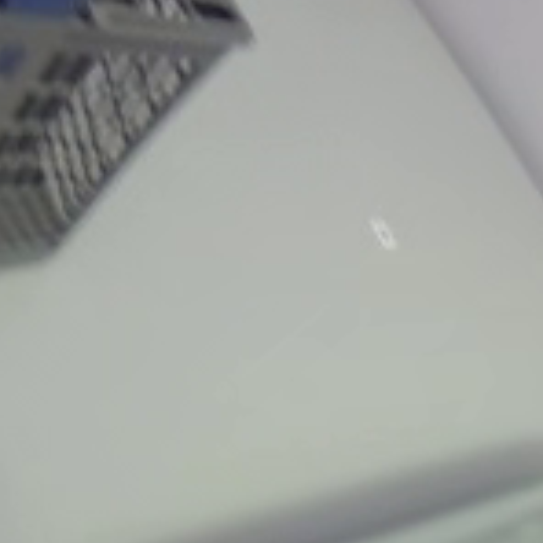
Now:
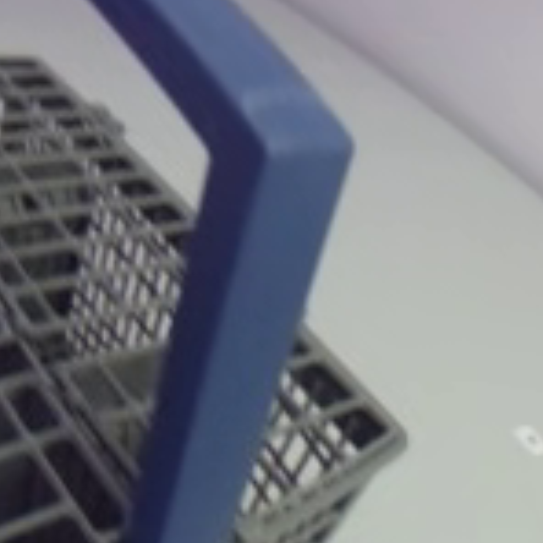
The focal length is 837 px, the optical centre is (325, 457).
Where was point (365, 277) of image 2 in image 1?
[267, 56]
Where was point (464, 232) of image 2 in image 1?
[368, 60]
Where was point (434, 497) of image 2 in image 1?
[274, 239]
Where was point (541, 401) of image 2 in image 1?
[394, 209]
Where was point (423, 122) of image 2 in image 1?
out of view
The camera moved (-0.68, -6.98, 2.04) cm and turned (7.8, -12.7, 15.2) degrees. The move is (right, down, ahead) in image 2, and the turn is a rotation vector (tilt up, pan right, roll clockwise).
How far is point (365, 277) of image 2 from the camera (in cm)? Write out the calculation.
Same point in image 1: (267, 56)
Lens distortion: too large to triangulate
Depth by eye ≈ 47.8 cm
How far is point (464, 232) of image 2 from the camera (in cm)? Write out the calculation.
Same point in image 1: (368, 60)
Lens distortion: too large to triangulate
Depth by eye ≈ 56.4 cm
